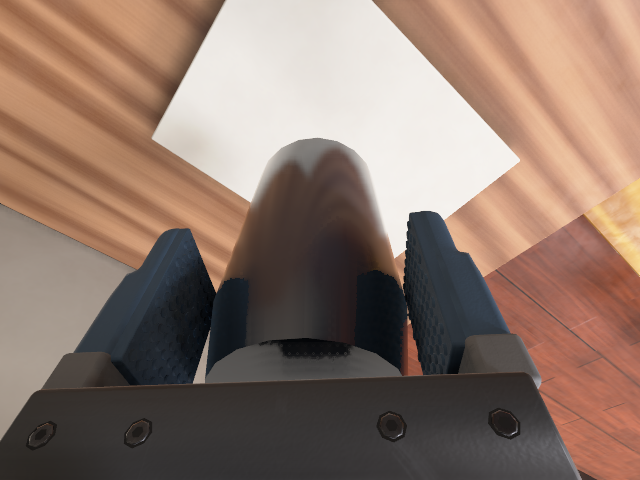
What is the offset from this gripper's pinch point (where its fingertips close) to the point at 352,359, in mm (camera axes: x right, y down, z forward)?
(15, 26, -31)

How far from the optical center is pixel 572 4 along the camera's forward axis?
0.975 feet

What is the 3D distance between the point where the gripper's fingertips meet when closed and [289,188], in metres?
0.036

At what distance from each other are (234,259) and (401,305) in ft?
0.207

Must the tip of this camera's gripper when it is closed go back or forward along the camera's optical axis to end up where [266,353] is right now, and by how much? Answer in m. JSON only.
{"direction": "back", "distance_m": 0.032}

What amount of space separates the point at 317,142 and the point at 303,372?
0.408ft

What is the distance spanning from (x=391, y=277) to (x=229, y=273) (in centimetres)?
5.8

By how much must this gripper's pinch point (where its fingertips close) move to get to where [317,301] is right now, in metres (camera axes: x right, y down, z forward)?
(0.005, 0.010, -0.029)

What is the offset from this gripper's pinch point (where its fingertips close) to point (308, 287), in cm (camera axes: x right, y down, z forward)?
(0.3, 0.7, -2.6)

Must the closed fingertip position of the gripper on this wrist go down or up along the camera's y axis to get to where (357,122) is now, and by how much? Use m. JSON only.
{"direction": "up", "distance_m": 0.119}

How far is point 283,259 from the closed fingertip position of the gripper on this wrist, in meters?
0.019

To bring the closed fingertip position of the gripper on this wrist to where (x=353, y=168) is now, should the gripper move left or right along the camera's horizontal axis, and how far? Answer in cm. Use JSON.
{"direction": "right", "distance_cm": 2.3}

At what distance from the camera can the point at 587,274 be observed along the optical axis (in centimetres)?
156.6

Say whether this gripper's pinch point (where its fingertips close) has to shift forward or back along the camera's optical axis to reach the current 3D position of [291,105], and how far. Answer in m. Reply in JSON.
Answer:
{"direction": "forward", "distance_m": 0.193}

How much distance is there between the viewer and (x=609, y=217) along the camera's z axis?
0.616m

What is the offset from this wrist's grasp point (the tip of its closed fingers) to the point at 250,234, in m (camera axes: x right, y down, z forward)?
(-0.021, -0.010, 0.005)

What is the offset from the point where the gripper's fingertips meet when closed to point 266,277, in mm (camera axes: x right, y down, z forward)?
(-11, 4, -21)

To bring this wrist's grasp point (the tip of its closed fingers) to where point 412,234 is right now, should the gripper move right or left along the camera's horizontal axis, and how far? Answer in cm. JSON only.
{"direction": "right", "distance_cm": 3.6}

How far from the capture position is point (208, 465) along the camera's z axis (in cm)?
5.5

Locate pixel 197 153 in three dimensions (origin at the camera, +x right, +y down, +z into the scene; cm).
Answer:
(-12.4, -8.8, 35.5)
